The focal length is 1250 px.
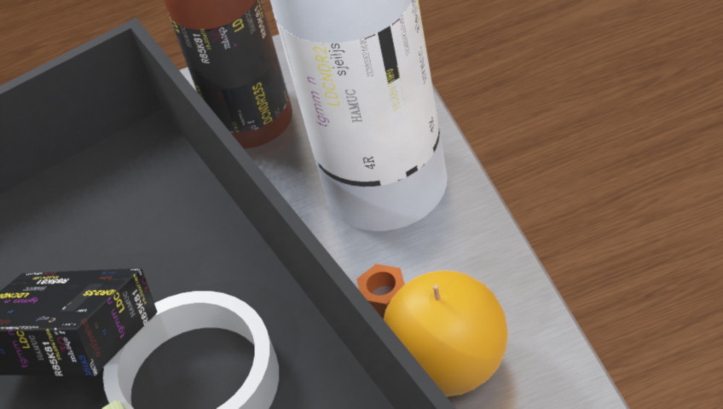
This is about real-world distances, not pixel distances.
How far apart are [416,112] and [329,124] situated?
0.049 metres

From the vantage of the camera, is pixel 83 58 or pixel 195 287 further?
pixel 83 58

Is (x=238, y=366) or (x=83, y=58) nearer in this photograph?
(x=238, y=366)

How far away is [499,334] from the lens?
63.0 cm

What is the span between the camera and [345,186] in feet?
2.357

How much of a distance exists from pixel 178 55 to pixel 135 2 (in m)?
0.196

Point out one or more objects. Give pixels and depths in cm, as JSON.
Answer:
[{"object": "box", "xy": [71, 319], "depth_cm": 64.2}]

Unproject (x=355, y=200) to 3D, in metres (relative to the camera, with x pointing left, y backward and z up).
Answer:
(0.004, -0.725, 0.002)

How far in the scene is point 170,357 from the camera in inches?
27.64

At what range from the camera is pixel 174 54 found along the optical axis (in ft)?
7.412

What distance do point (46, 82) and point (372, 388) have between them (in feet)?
0.949

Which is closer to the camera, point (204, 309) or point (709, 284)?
point (204, 309)

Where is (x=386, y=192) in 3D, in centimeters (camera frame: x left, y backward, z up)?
(-1.4, -71.6, 0.7)

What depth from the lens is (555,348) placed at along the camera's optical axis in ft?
2.190

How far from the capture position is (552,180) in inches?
75.45

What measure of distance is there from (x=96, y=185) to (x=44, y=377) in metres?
0.146

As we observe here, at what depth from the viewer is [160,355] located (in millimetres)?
704

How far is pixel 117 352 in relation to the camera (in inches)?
25.92
